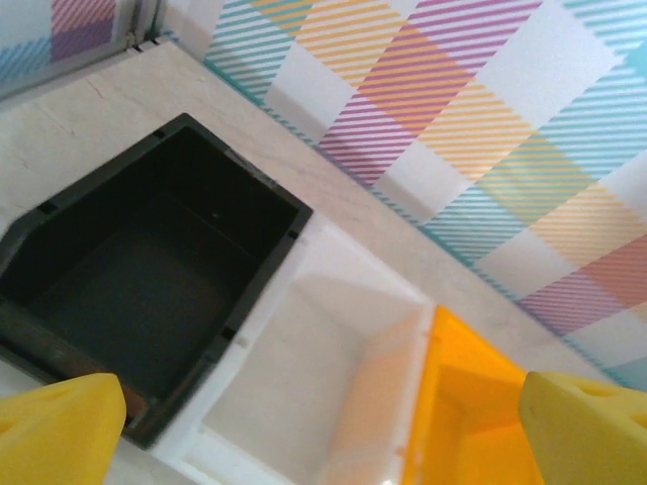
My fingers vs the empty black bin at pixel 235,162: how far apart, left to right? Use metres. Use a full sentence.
To be in line with the empty black bin at pixel 235,162, the fingertips should slide 0.061 metres left.
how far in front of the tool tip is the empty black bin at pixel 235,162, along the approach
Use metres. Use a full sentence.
For the fingertips to be even with the empty black bin at pixel 235,162, the arm must advance 0.219 metres.
